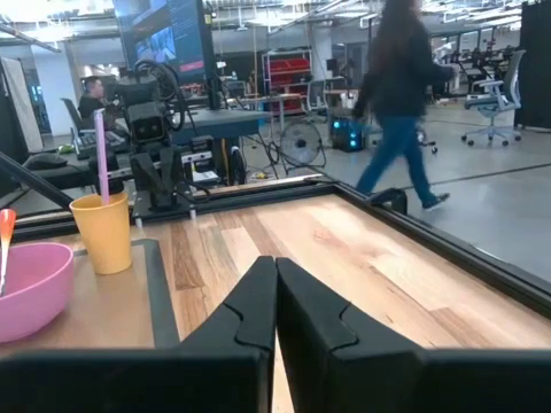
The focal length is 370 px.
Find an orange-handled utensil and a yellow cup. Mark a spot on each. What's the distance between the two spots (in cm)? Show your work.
Orange-handled utensil: pixel (7, 216), depth ~ 48.6 cm
Yellow cup: pixel (102, 221), depth ~ 50.0 cm
Gap across the image ~ 12.2 cm
Depth gap = 50.0 - 48.6 = 1.4 cm
Total distance = sqrt(gap across the image**2 + depth gap**2) = sqrt(12.2**2 + 1.4**2) = 12.3 cm
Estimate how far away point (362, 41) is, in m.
5.044
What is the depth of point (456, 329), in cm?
35.3
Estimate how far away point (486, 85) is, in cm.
492.7
